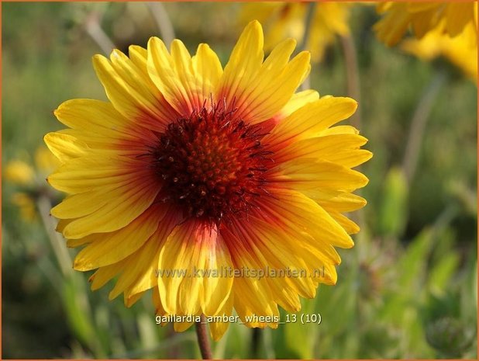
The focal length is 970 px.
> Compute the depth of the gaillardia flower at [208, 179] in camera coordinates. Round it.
about 0.22m
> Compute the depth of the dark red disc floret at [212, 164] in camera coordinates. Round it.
about 0.22m
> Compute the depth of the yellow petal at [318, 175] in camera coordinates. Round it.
about 0.21m
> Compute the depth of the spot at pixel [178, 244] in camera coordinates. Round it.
about 0.22m
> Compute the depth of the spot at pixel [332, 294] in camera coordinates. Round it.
about 0.28m
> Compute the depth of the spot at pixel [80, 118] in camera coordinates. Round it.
about 0.22m
